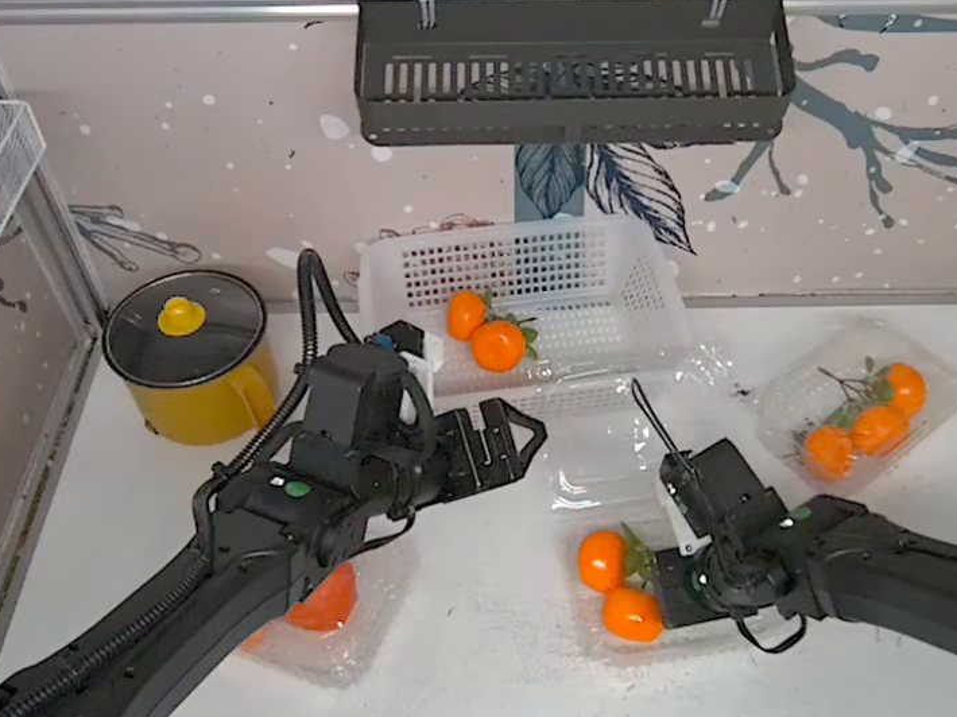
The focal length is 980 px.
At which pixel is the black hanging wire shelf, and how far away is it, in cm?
(427, 77), 95.5 cm
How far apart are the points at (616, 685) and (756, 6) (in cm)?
65.5
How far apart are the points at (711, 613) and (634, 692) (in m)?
0.129
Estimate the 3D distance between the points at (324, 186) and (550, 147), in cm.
26.8
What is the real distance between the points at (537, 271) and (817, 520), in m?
0.603
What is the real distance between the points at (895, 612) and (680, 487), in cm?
20.2
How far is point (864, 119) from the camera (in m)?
1.091
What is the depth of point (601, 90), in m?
1.072
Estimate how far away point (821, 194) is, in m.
1.169
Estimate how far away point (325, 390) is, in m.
0.643
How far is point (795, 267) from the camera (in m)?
1.240
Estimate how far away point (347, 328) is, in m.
0.764
